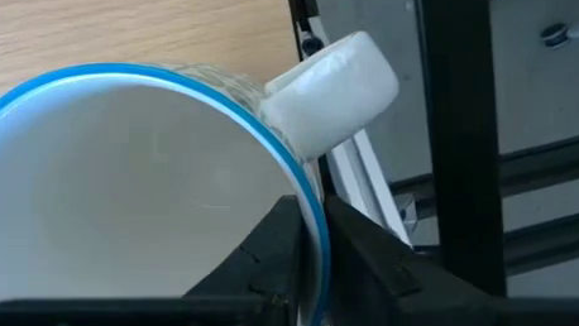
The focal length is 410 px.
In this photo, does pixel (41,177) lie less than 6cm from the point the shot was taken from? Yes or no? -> No.
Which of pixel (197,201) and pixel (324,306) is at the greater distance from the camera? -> Pixel (197,201).
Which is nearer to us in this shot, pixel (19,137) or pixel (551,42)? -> Pixel (19,137).
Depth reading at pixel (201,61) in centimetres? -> 18.1cm.
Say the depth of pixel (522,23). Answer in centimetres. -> 104.8cm.
